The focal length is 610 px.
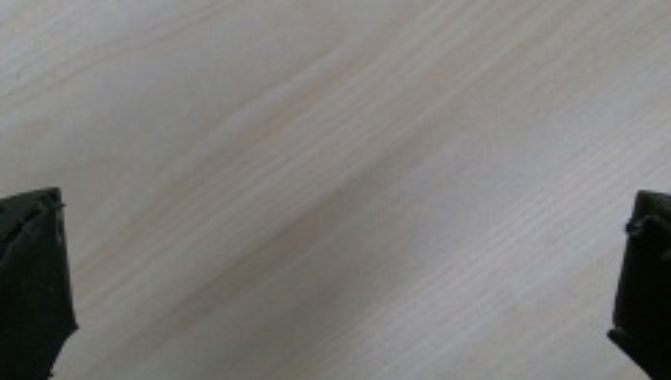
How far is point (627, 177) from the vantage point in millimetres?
186

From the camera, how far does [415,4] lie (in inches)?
7.14

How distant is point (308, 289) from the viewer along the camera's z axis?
6.79 inches

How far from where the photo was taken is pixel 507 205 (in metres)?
0.181

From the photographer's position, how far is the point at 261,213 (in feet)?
0.564

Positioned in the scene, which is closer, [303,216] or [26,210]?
[26,210]

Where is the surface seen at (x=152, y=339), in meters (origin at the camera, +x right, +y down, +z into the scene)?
(-0.051, 0.042, 0.166)

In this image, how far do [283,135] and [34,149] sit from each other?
71 millimetres

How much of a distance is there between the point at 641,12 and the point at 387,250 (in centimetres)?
10.6

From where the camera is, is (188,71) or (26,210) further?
(188,71)

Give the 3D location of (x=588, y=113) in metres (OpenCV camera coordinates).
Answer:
(0.075, -0.023, 0.186)

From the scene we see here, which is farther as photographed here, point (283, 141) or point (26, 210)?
point (283, 141)

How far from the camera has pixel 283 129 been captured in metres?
0.174

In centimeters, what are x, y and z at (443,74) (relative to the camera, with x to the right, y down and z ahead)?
(3.1, -3.4, 18.1)

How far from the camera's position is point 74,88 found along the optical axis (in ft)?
0.550

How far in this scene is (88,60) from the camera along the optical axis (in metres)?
0.168

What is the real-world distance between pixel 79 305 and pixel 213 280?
0.038m

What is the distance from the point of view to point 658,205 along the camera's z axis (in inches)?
3.46

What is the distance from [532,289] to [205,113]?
0.352ft

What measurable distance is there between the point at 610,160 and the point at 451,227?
0.052m

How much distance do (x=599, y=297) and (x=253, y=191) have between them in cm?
10.5
